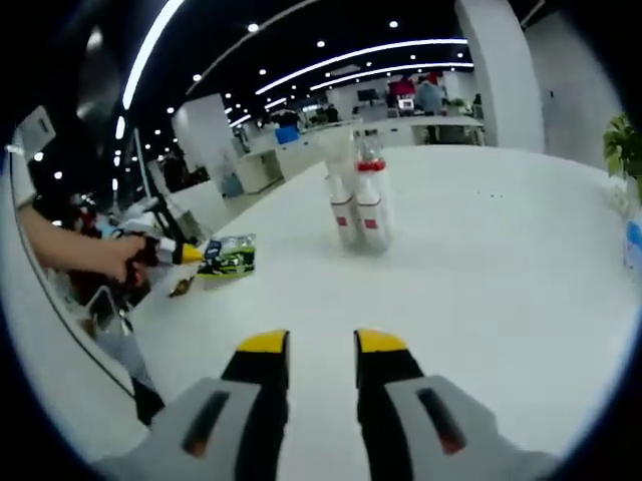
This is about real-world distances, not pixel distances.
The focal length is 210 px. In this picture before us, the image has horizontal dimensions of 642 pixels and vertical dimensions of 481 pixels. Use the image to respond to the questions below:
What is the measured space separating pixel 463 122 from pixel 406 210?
2.17m

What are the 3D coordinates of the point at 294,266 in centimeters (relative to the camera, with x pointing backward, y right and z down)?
(-35.0, -4.7, 4.7)

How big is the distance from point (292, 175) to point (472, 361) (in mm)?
3090

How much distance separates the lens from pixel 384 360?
0.08 m

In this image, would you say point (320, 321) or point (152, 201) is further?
point (152, 201)

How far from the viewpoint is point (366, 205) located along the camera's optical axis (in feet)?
0.90

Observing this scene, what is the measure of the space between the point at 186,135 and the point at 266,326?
15.842 feet

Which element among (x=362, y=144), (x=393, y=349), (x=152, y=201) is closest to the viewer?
(x=393, y=349)

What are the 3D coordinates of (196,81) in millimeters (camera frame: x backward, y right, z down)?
(-2496, -2316, -2875)

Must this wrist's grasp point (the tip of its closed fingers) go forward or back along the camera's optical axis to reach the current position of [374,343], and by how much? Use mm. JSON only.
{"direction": "back", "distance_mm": 34}

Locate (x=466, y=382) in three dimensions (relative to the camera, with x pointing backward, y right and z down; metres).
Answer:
(-0.118, 0.127, 0.127)

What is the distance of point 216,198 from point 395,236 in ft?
6.62

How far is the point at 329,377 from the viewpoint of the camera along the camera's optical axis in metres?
0.17

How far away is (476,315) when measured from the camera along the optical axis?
0.17 meters

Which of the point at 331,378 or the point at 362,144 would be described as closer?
the point at 331,378

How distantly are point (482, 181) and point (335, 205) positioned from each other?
0.47m

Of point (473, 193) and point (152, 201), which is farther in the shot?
point (152, 201)

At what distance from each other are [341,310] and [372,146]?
221 millimetres

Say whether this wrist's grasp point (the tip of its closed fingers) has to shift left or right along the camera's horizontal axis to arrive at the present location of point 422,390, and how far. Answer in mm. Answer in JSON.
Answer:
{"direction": "right", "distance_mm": 24}

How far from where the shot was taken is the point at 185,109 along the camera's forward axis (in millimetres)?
3031

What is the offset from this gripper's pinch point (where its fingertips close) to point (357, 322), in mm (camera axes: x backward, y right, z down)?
(-94, 28, 39)

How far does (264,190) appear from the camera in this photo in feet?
11.91

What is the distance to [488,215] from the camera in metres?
0.32

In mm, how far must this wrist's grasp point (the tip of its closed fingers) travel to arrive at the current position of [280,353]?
52

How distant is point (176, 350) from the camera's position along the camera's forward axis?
229mm

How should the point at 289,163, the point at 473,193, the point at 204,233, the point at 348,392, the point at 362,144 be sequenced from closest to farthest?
1. the point at 348,392
2. the point at 362,144
3. the point at 473,193
4. the point at 204,233
5. the point at 289,163

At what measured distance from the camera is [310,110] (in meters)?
4.92
